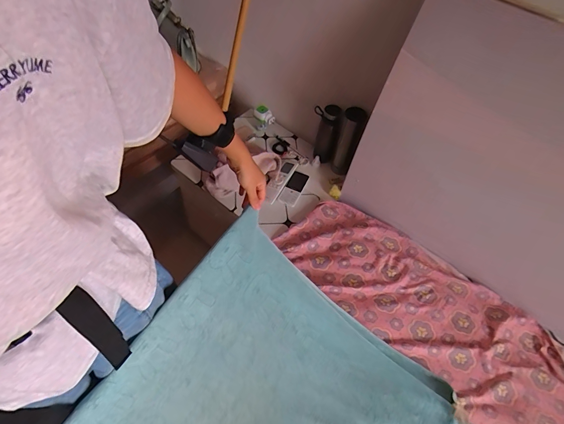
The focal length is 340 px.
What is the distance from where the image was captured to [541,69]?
63.1 cm

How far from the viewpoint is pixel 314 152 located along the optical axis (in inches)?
43.92

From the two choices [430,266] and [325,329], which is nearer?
[325,329]

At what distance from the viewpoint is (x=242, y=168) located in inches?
23.63

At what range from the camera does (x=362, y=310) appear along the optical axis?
798mm

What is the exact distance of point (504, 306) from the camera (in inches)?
33.03

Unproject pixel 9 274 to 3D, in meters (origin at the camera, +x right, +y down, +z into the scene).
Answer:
(-0.175, 0.040, 0.215)

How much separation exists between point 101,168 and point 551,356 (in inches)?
39.41

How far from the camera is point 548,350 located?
790 mm

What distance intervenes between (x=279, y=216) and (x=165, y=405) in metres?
0.537

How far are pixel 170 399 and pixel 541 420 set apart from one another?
0.749 m

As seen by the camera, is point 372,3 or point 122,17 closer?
point 122,17

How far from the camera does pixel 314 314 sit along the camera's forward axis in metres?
0.731

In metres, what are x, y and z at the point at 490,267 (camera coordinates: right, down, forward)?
(0.539, 0.142, 0.868)

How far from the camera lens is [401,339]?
2.521ft

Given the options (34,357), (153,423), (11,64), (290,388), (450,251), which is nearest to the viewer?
(11,64)

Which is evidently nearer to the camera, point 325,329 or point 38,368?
point 38,368

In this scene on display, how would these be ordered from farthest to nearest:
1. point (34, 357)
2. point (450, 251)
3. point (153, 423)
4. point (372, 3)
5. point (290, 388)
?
point (450, 251), point (372, 3), point (290, 388), point (153, 423), point (34, 357)

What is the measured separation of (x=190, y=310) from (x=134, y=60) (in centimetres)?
47.9

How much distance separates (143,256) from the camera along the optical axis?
46.7 cm

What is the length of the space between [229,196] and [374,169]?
1.392 feet

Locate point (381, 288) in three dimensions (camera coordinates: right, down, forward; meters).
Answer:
(0.248, 0.191, 0.836)

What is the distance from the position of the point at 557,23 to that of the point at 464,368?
683 mm
